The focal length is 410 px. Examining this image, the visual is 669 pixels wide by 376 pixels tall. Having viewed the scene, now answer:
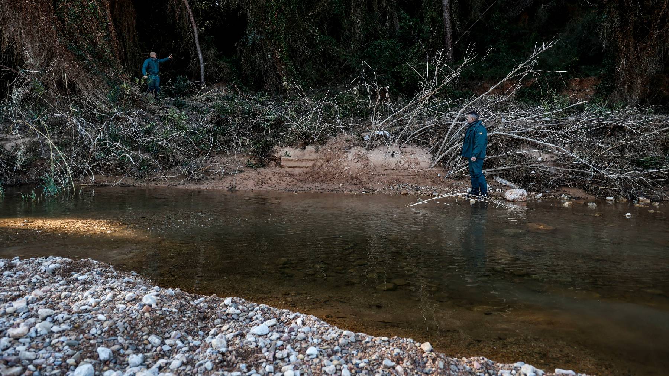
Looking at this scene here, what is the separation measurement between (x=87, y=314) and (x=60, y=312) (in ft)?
0.63

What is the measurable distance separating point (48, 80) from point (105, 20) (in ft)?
8.20

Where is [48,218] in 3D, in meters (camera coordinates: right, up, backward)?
(-4.23, -0.45, -6.04)

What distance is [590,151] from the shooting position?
9469 millimetres

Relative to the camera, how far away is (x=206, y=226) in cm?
575

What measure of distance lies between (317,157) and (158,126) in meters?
4.40

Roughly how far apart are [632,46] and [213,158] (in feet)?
40.7

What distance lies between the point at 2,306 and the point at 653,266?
222 inches

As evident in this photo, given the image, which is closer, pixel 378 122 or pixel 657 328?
pixel 657 328

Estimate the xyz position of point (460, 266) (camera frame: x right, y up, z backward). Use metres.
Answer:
(1.28, -0.80, -4.17)

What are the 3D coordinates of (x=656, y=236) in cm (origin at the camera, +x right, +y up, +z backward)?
(423, -64, -536)

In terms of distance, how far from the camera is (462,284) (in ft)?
12.1

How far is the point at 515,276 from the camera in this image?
3.90 m

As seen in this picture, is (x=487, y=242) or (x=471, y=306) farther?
(x=487, y=242)

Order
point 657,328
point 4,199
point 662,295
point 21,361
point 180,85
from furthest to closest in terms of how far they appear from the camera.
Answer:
point 180,85 > point 4,199 > point 662,295 > point 657,328 > point 21,361

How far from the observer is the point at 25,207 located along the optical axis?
6934 mm

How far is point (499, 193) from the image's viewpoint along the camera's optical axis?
345 inches

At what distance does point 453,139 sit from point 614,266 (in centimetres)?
588

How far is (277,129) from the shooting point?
11.7 metres

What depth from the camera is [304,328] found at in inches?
107

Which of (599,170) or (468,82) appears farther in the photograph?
(468,82)

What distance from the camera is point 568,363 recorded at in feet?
8.23

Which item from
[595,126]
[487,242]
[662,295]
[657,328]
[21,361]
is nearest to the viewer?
[21,361]
